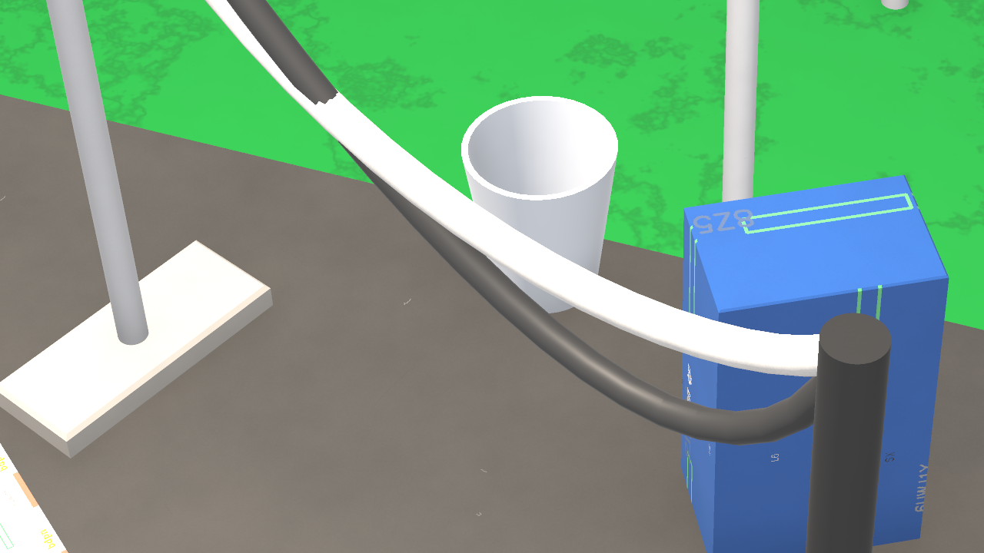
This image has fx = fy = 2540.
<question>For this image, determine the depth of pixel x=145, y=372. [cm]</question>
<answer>113.7</answer>
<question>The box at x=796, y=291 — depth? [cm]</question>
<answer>95.7</answer>
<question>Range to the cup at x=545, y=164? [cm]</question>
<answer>117.8</answer>
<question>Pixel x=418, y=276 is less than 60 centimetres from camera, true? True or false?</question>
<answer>false</answer>
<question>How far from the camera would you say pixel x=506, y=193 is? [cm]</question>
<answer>111.3</answer>
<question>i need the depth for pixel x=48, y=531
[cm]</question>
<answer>109.2</answer>
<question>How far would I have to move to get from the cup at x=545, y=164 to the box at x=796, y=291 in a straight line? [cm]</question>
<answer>24.5</answer>
